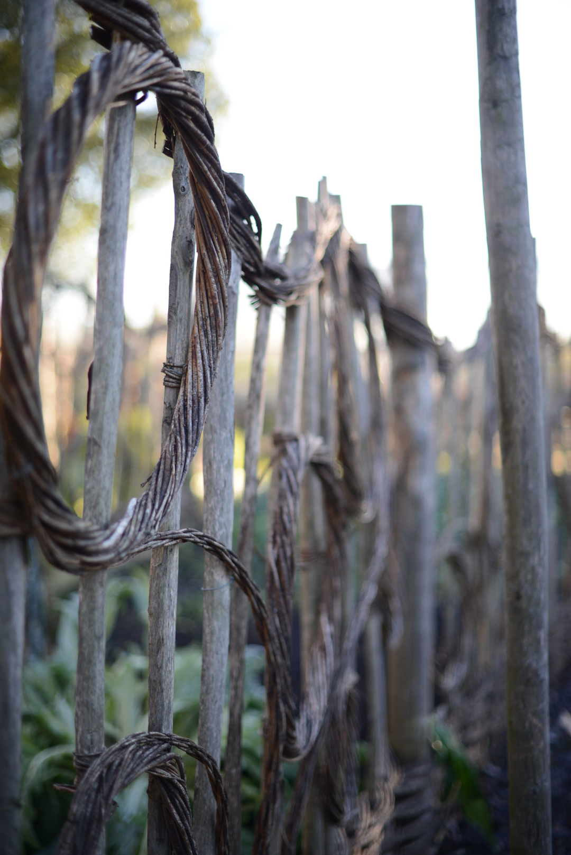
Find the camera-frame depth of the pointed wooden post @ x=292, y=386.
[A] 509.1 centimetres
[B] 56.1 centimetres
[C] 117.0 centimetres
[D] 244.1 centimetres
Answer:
C
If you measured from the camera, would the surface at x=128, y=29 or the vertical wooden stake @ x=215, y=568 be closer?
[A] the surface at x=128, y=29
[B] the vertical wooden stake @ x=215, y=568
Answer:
A
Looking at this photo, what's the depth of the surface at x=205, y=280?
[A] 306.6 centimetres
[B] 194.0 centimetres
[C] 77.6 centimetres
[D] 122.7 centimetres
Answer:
C
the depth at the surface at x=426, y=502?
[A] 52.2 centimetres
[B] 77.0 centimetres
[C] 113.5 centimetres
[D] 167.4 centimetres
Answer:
D
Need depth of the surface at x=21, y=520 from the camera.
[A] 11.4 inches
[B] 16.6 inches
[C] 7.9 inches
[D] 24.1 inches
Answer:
D
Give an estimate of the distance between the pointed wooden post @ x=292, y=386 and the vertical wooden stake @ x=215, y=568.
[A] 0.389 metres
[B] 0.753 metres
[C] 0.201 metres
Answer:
A
